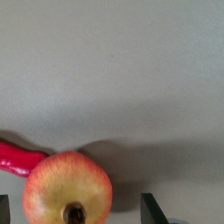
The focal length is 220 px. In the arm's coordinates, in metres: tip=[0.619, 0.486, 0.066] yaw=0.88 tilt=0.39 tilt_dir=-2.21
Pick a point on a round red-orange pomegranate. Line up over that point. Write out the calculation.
Round red-orange pomegranate: pixel (68, 198)
Spot straight below the gripper: (75, 198)
Offset right in the image ≈ -0.004 m
Offset up in the image ≈ 0.000 m
Image right, in the arm's axes = (cos(yaw), sin(yaw)) = (cos(0.88), sin(0.88)) = (0.637, 0.771)
Image up, in the arm's axes = (-sin(yaw), cos(yaw)) = (-0.771, 0.637)
Move = offset right × image right + offset up × image up = -0.004 × (0.637, 0.771) + 0.000 × (-0.771, 0.637) = (-0.003, -0.003) m
New position = tip + move = (0.619, 0.486) + (-0.003, -0.003) = (0.616, 0.483) m
Distance to move = √((-0.003)² + (-0.003)²) = 0.004 m
Lined up to begin with (within 0.02 m)? 0.004 < 0.02, so yes
